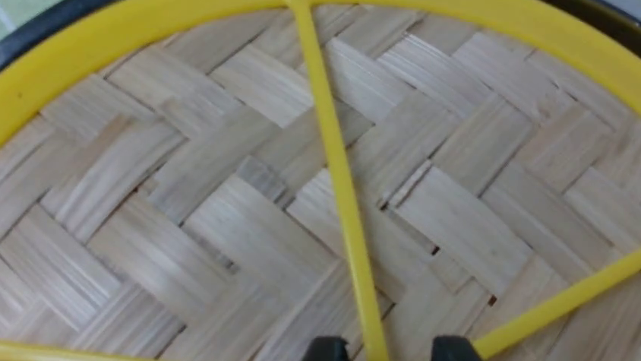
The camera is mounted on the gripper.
> Find how much deeper point 472,0 is than point 507,280 in this image. A rough figure will do. Write numbers in words.
thirty-two millimetres
> Need depth of point 497,330 from the camera. A rough figure will do. Write numbers in words.
one hundred twenty-five millimetres
> For this photo, is point 68,273 or point 161,25 closer to the camera?
point 68,273
> How far away from the viewer does point 628,290 sit? A rough figure will do. Write numbers in words.
one hundred thirty-one millimetres
> Give me the depth of point 541,191. A rough figure will do. Write numbers in words.
one hundred thirty-nine millimetres
> Estimate how far point 68,273 lies from point 507,280 in the physical scene. A rough figure will do. Write numbers in words.
eighty-five millimetres
